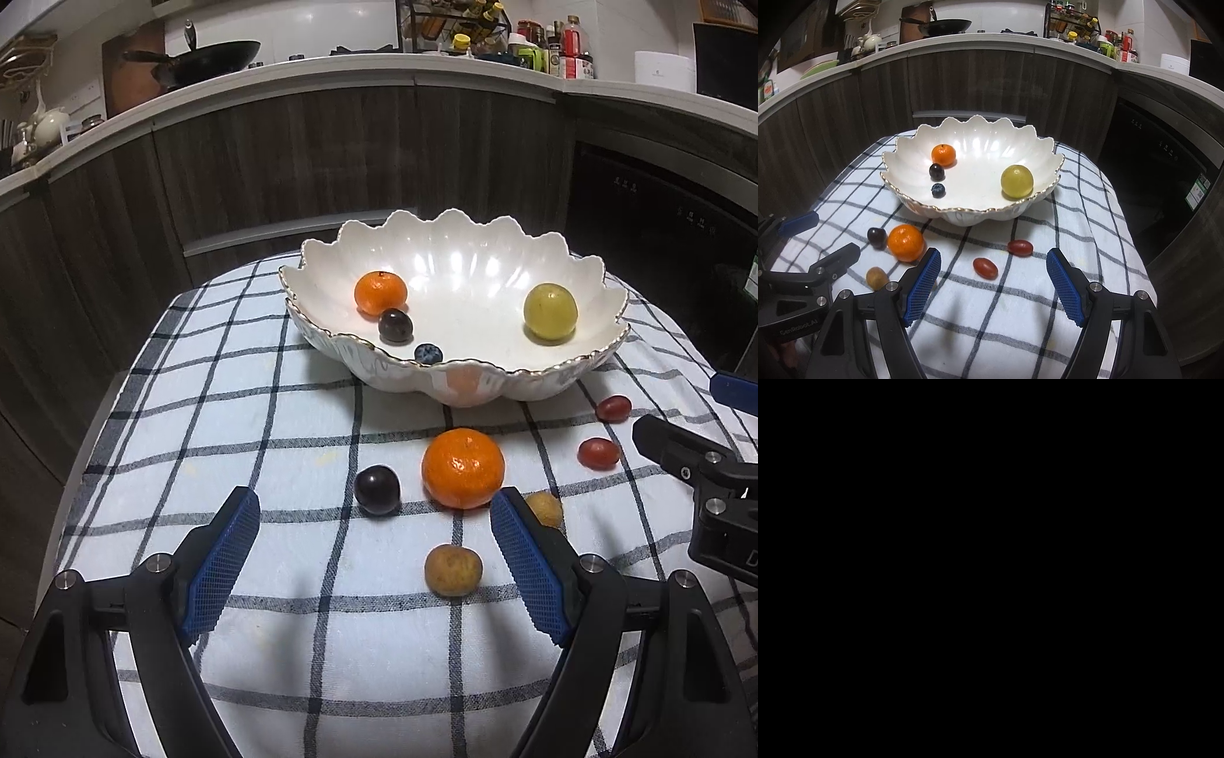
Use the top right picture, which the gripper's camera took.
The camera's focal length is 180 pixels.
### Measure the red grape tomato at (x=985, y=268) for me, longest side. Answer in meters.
About 0.031 meters.

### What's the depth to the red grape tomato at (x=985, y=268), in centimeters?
About 17.8 centimeters.

